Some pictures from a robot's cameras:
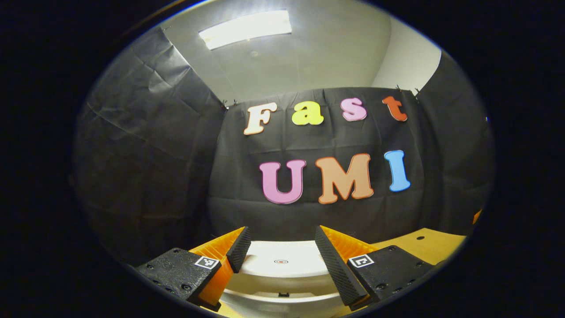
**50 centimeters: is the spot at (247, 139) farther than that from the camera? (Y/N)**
Y.

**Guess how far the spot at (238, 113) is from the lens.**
113.2 centimeters.

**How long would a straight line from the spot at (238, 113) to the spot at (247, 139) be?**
34.1 centimeters.

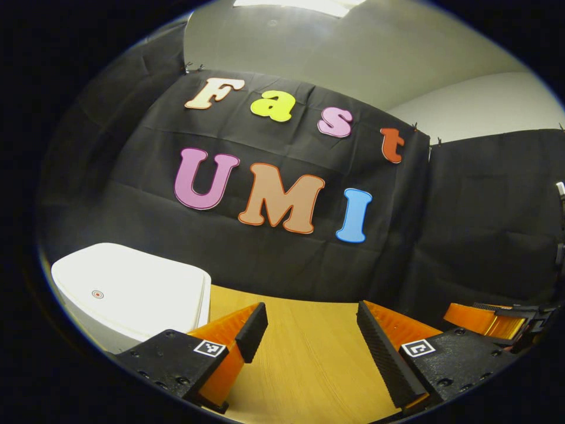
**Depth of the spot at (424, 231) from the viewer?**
81.5 centimeters.

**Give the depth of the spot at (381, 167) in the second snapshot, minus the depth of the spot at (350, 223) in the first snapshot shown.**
23.2 centimeters.

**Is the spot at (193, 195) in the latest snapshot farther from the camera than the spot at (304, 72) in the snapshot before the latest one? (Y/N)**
N.

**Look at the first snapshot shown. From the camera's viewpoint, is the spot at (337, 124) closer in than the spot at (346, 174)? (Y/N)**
N.

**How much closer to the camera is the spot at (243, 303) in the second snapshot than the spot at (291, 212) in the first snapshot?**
15.0 centimeters.

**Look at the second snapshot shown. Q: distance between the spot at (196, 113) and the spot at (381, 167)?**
106.0 centimeters.

